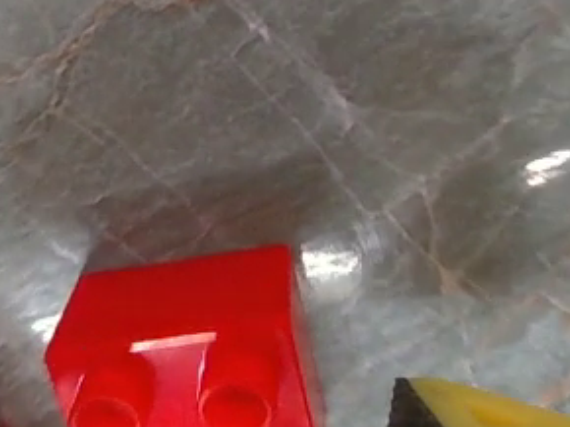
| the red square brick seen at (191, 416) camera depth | 10.0 cm |
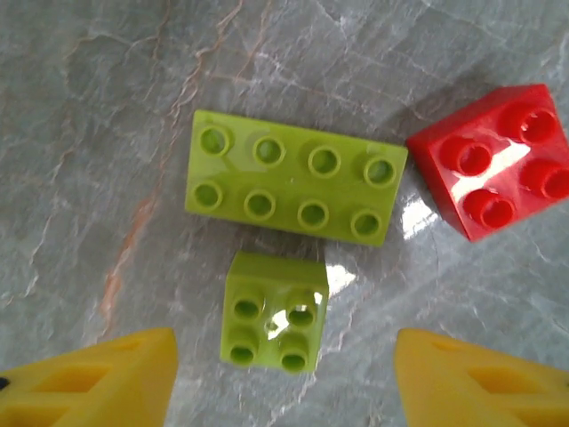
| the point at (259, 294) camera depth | 10.4 cm |
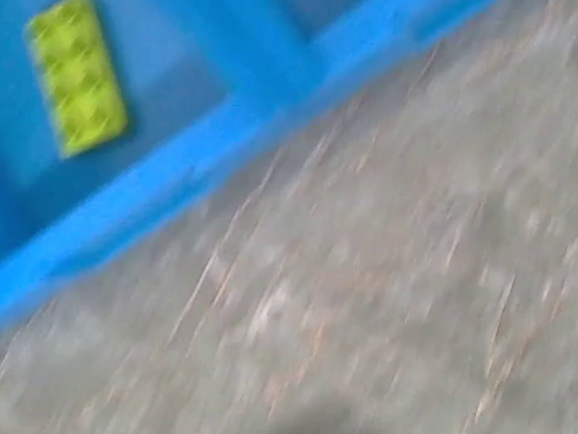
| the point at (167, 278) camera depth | 27.8 cm |
